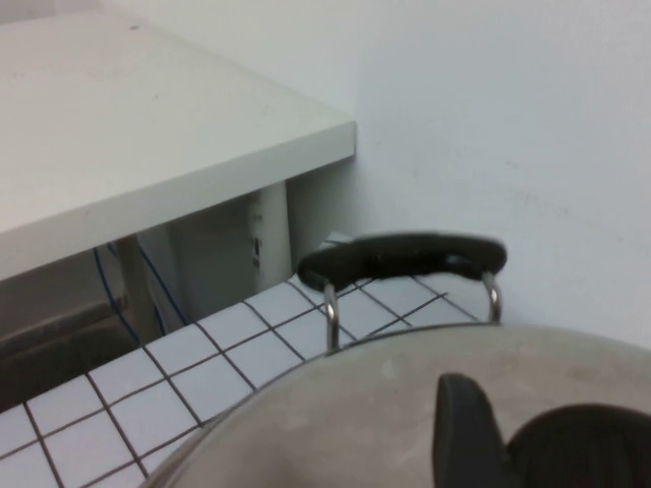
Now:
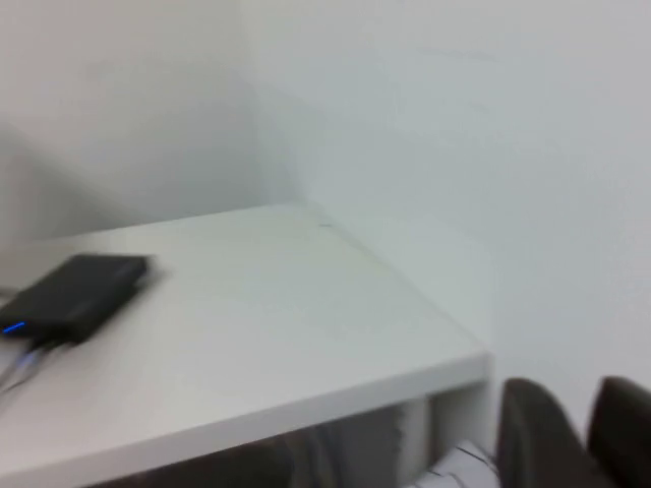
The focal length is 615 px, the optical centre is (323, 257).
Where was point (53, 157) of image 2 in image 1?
out of view
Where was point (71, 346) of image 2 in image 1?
out of view
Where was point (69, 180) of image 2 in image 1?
out of view
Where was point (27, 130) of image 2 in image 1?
out of view
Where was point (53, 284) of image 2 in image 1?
out of view
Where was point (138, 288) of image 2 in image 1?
out of view
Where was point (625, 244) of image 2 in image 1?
out of view
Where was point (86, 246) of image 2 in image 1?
out of view
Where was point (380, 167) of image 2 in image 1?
out of view
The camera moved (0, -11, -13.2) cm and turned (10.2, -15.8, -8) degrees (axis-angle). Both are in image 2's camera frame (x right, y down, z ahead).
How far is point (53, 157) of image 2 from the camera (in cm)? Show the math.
In image 1: out of view, so can't triangulate
Depth ≈ 109.7 cm
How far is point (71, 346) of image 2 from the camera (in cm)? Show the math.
In image 1: out of view, so can't triangulate
Depth ≈ 69.3 cm
